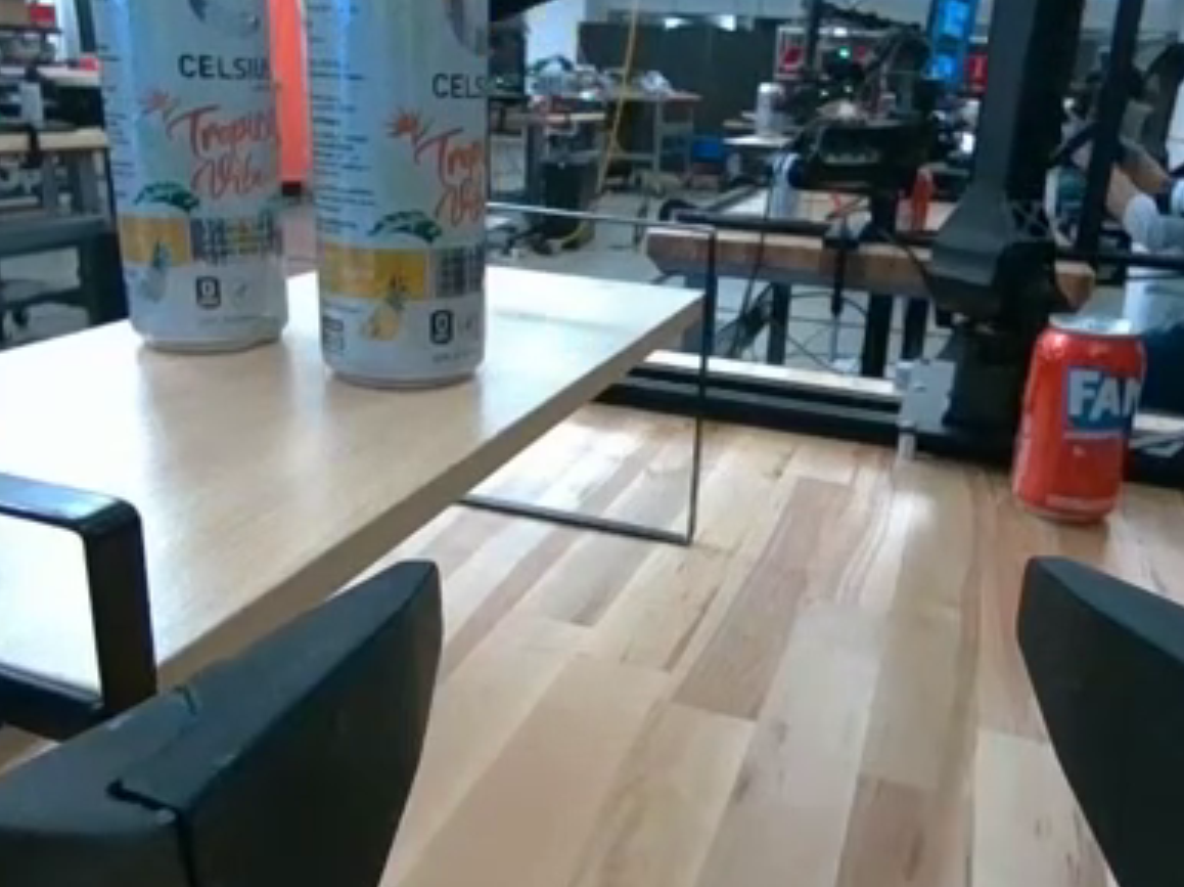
Could a parallel gripper set to 1in close around the red can? (Y/N)
N
What's the physical length of the red can? Give it in inches. No need to be exact.
5
